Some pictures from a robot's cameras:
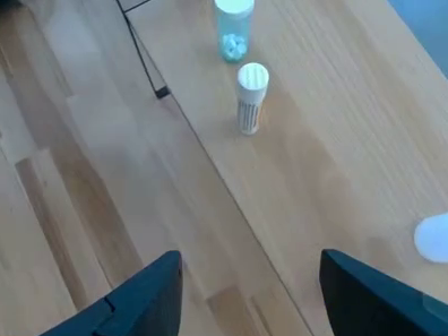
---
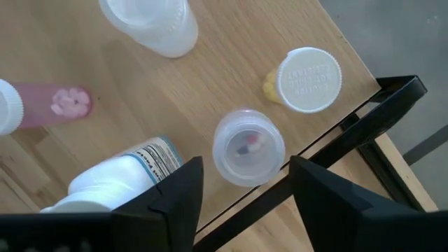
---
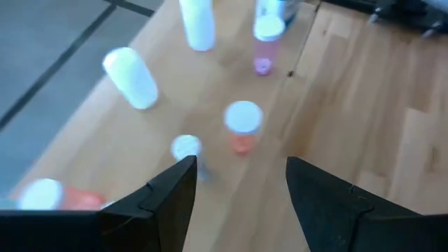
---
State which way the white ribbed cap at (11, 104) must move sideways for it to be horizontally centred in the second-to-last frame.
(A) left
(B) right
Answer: B
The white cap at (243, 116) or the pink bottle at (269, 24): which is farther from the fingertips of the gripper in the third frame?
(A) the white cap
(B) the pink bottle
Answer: B
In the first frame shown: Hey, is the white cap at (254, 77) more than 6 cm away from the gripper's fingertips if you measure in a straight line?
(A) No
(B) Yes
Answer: B
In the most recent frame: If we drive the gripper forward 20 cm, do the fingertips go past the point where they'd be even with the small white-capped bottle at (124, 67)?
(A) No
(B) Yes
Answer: B
